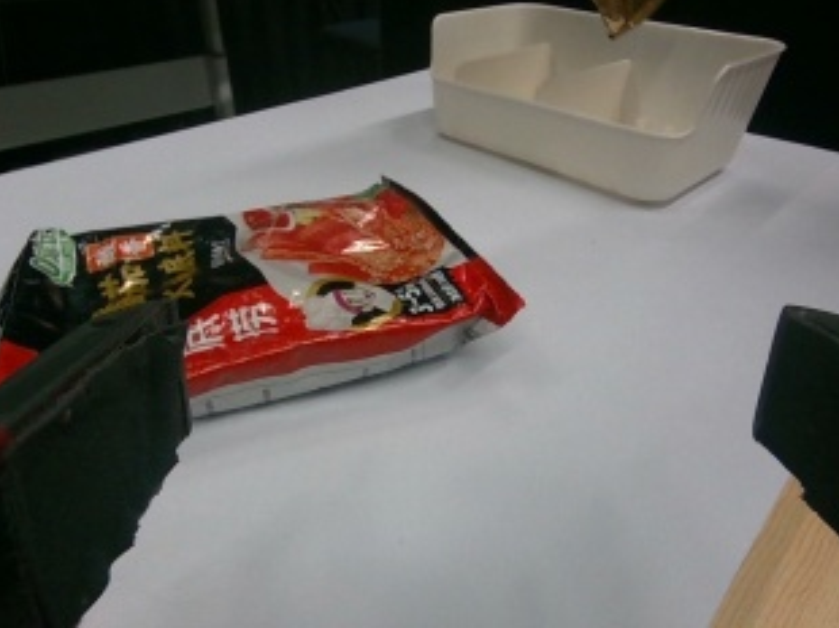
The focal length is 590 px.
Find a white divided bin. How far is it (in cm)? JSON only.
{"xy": [642, 109], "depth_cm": 49.1}
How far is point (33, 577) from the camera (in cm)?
5.6
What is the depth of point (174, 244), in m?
0.30
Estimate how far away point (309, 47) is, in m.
2.50
